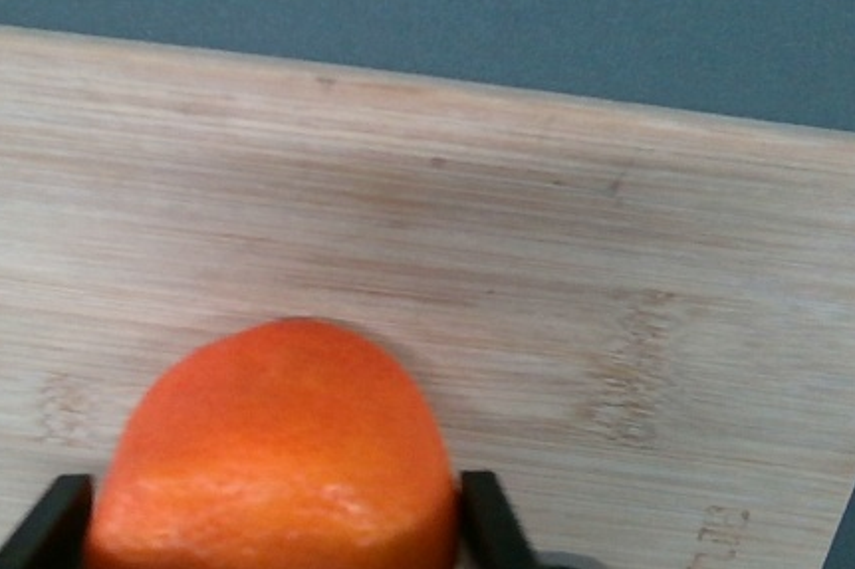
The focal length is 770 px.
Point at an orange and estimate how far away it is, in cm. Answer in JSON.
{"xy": [274, 528], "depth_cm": 11.9}
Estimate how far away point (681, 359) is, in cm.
16.3
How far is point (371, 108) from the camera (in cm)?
15.1
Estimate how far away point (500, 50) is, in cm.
15.7
